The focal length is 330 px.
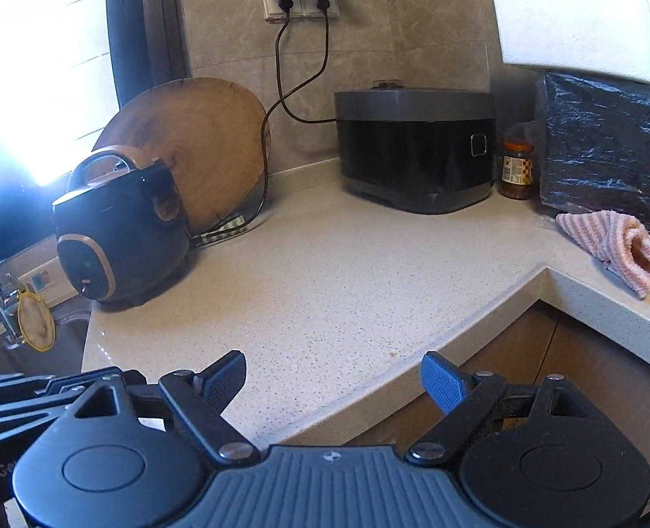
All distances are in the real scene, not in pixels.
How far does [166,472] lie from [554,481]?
0.07m

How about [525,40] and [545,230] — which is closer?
[525,40]

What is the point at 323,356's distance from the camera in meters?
0.29

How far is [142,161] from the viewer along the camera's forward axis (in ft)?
1.23

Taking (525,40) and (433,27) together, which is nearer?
(525,40)

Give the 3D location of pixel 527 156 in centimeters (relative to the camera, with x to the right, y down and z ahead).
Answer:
(39.8, -21.9, 53.0)

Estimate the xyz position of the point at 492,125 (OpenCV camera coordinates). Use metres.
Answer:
(0.302, -0.256, 0.501)

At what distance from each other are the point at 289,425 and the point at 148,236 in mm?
305

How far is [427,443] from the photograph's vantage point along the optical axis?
0.187ft

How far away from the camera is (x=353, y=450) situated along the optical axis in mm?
56

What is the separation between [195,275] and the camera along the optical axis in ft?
1.56

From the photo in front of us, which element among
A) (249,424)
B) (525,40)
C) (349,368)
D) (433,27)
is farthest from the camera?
(433,27)

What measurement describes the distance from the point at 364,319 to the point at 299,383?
0.328 feet

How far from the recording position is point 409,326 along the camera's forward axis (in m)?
0.31

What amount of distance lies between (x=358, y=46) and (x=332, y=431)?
2.841 feet

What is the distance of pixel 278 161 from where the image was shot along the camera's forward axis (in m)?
0.74

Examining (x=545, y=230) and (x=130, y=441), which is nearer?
(x=130, y=441)

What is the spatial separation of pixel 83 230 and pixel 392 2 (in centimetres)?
92.3

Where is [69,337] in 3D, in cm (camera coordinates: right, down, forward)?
(-42.3, 11.5, 40.4)

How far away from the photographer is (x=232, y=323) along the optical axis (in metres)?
0.35

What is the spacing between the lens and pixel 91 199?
334mm

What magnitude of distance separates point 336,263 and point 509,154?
1.400ft

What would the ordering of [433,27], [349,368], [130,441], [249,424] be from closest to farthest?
[130,441], [249,424], [349,368], [433,27]
